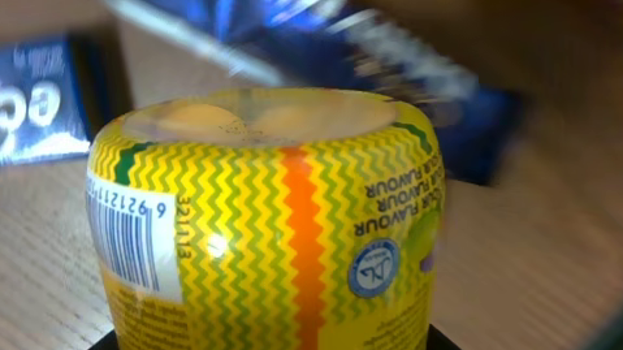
Seen from the camera, of the spot at pixel (562, 349) and the spot at pixel (331, 74) the further one is the spot at pixel (562, 349).
From the viewpoint of this photo, the spot at pixel (506, 219) is 16cm away.
Along the camera's viewing axis, the spot at pixel (496, 345) is 17cm out.
Along the camera's viewing axis, the spot at pixel (115, 61) is 14cm out.
The spot at pixel (68, 298) sits 16cm from the camera.
Relative to the camera, the spot at pixel (65, 33) sits at a depth of 14cm.
